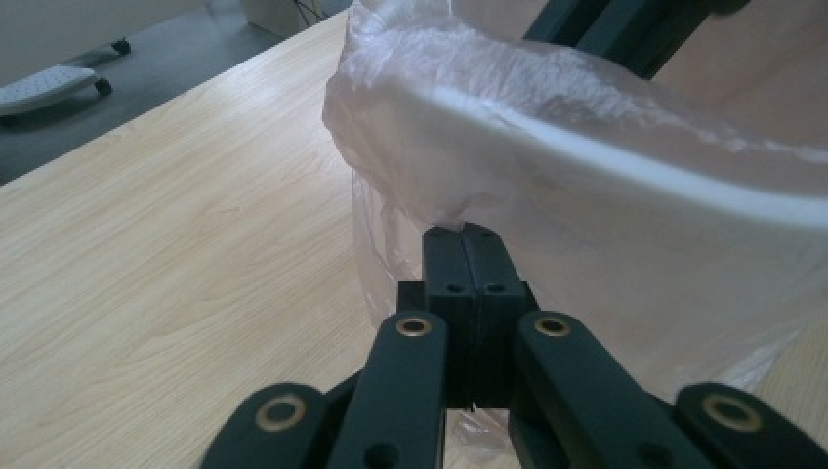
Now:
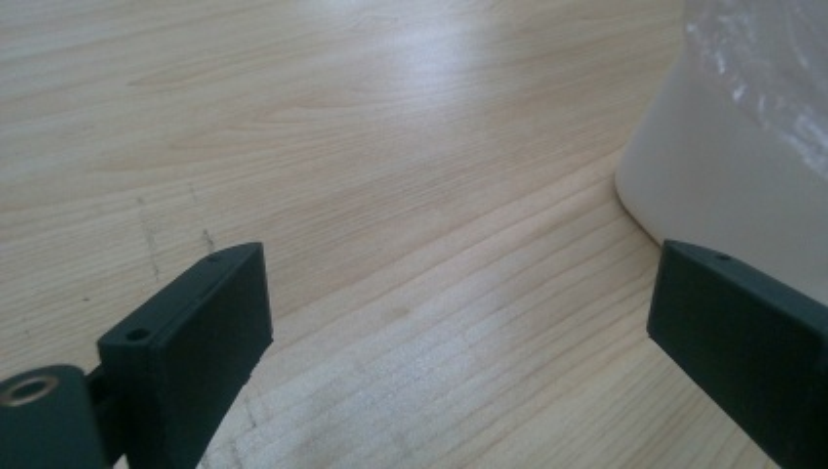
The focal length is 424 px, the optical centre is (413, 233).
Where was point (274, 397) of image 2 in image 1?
out of view
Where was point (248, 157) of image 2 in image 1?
[117, 405]
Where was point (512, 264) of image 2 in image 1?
hidden
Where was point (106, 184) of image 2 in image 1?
out of view
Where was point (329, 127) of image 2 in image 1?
[187, 347]
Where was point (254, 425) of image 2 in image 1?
out of view
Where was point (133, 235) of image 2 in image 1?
out of view
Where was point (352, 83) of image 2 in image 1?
[205, 289]
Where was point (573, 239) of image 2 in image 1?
hidden
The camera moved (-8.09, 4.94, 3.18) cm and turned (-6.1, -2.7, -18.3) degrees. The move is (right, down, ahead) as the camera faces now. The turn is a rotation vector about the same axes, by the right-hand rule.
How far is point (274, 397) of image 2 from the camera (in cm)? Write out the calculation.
Same point in image 1: out of view, so can't triangulate
Depth ≈ 13.6 cm
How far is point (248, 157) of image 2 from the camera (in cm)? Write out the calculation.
Same point in image 1: (117, 405)
Lens distortion: small
Corrected for the turn = (117, 405) rotated by (6.1, 2.7, 18.3) degrees = (123, 259)
Shift in x = 123 - 248 = -125 px
Pixels from centre = 123 - 413 = -290 px
Depth = (focal length · move right - pixels from centre · move ahead) / shift = (424 · (-8.09) - (-290) · 3.18) / (-125) = (-3430.16 - (-922.2)) / (-125) = -2507.96 / (-125) = 20.1 cm
